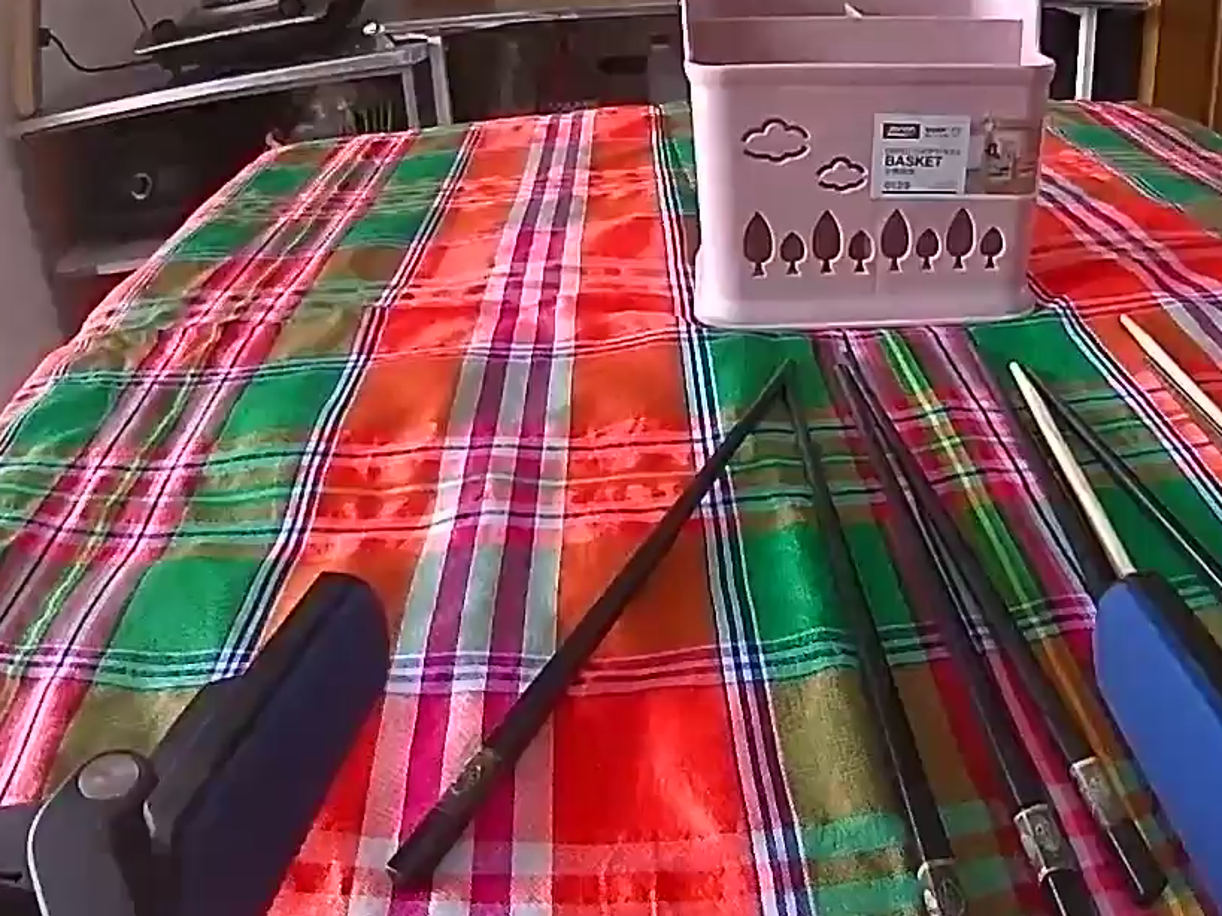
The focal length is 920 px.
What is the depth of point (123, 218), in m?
1.301
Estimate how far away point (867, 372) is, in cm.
34.7
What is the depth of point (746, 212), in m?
0.363
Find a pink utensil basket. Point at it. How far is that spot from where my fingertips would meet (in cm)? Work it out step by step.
Where the fingertips would meet: pixel (742, 561), depth: about 13.1 cm
Pink utensil basket: pixel (867, 115), depth: about 34.4 cm
Forward = object depth - fingertip depth = 34.4 - 13.1 = 21.3 cm
Right of the fingertips: about 4.7 cm
Down from the fingertips: about -11.4 cm
Total distance = sqrt(forward^2 + right^2 + down^2) = sqrt(21.3^2 + 4.7^2 + (-11.4)^2) = 24.6 cm
